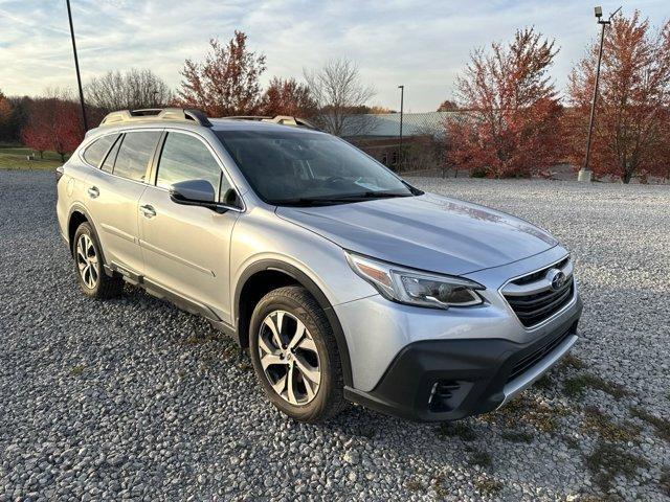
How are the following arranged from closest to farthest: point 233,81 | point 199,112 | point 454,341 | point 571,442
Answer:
point 454,341 < point 571,442 < point 199,112 < point 233,81

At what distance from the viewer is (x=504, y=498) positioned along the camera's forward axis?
89.0 inches

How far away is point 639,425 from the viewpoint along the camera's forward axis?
283 cm

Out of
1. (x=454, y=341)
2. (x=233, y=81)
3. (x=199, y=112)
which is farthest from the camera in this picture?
(x=233, y=81)

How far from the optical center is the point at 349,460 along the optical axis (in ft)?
8.23

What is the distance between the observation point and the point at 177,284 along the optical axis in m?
3.51

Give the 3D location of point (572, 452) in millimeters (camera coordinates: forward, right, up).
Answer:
(2588, 1323, -1125)

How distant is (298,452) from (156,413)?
98cm

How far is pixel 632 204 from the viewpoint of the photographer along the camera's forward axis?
12.7 m

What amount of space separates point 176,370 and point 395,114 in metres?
49.4

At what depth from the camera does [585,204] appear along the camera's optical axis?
12609mm

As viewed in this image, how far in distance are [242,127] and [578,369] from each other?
321 cm

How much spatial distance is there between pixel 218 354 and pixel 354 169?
1.85 m

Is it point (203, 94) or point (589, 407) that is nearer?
point (589, 407)

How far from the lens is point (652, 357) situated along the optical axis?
12.2 ft

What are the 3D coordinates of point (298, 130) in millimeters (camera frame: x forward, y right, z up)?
(4090, -319, 1066)

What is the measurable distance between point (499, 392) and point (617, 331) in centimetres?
255

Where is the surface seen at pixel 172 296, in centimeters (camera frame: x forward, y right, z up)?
(362, -127, -36)

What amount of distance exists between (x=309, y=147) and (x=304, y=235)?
4.67 feet

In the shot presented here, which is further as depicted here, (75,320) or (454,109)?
(454,109)

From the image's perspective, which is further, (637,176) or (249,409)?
(637,176)

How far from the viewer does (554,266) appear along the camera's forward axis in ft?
8.98

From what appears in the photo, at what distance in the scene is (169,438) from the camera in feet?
8.77
